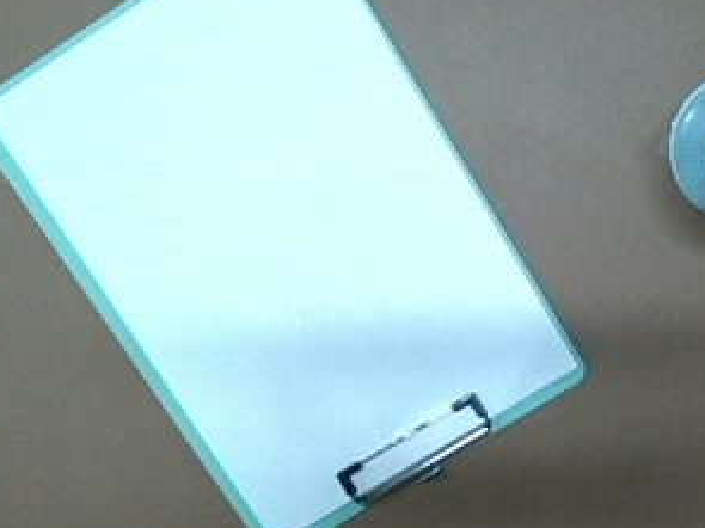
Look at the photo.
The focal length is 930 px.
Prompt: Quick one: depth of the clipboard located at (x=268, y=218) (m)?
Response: 0.537 m.

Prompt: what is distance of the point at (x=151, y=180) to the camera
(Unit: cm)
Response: 54.4 cm.

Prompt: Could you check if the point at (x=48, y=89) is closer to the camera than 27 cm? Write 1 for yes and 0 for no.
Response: 0

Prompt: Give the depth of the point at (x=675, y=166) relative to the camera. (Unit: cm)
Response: 50.0 cm.

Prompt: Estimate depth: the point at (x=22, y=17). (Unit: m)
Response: 0.547 m.

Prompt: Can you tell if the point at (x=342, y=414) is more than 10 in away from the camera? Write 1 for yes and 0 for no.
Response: 1

